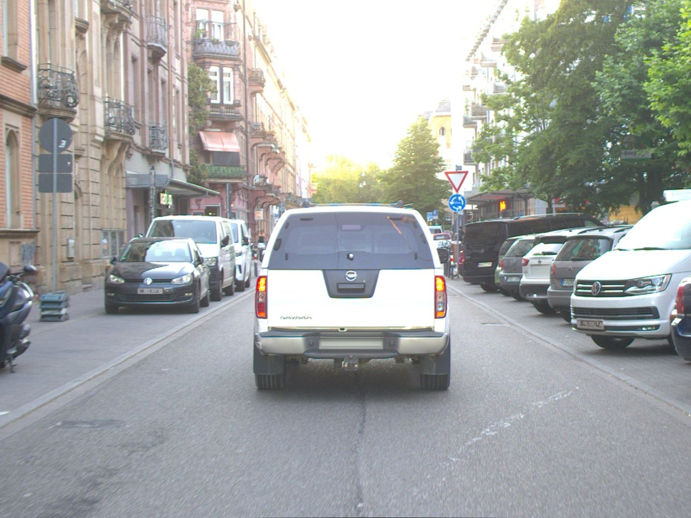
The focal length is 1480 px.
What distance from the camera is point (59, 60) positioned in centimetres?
3388

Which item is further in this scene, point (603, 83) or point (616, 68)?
point (603, 83)

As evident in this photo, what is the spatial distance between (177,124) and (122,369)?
39396 mm

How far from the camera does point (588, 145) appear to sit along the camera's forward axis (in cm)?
4664

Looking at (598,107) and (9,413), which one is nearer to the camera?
(9,413)

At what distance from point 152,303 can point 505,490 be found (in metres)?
19.3

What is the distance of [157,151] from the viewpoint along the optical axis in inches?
1919

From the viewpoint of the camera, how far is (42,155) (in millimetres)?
31923

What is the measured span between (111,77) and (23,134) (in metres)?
9.40

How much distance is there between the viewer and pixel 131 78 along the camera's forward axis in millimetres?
44512

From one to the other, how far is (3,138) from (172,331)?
26.4 ft

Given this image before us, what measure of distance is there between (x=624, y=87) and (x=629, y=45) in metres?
5.40

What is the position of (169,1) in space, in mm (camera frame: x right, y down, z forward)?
(-6210, -9007, 52262)

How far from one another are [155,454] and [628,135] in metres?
37.8

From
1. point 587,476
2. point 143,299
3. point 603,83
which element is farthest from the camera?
point 603,83

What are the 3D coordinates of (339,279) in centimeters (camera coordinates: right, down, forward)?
(-6, 18, 1302)

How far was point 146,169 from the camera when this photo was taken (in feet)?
153

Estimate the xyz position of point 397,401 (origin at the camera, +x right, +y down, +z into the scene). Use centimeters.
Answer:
(47, 128, 1332)

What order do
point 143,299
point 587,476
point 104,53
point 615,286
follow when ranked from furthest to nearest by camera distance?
1. point 104,53
2. point 143,299
3. point 615,286
4. point 587,476

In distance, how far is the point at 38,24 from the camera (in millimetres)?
31727

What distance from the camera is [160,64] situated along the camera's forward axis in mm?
48857

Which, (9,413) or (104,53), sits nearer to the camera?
(9,413)

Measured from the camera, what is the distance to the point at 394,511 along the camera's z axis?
26.7 ft
